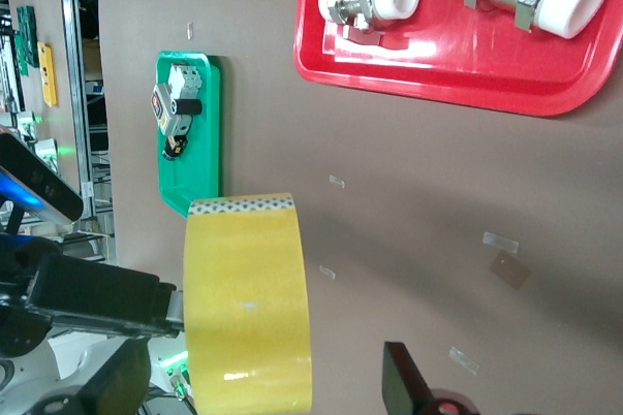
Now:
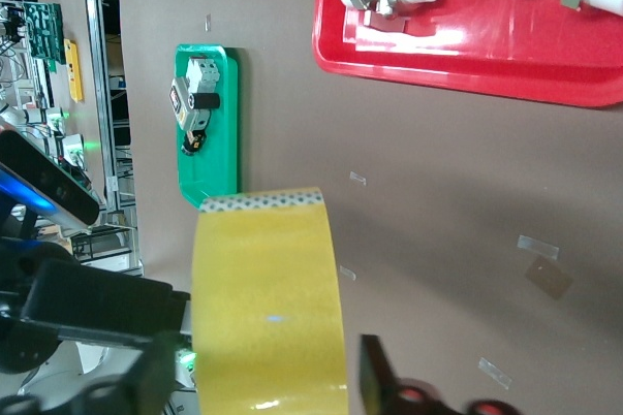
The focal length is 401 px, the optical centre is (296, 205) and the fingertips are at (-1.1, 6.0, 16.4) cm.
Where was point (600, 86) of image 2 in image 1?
[551, 98]
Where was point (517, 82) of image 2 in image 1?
[481, 93]
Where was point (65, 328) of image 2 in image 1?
[63, 315]
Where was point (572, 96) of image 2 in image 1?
[528, 106]
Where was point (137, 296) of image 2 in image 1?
[129, 286]
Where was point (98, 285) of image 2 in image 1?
[94, 276]
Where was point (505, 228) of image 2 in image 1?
[471, 225]
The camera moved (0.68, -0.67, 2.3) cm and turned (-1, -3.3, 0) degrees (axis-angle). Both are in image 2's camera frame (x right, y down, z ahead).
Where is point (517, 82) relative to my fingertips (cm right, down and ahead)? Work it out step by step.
Match in image 1: (481, 93)
Lens distortion: small
Without the rotation = (481, 93) rotated by (1, 3.3, 0) degrees = (511, 82)
Shift in x = 511 - 517 = -6 px, too small to triangulate
Depth by eye: about 29.2 cm
Right of the camera: about 16.3 cm
Down from the camera: about -9.1 cm
Offset = (right, down, depth) - fingertips = (16.3, -9.1, 29.2) - (-1.1, 6.0, 16.4) = (17.4, -15.1, 12.8) cm
Between the fingers? no
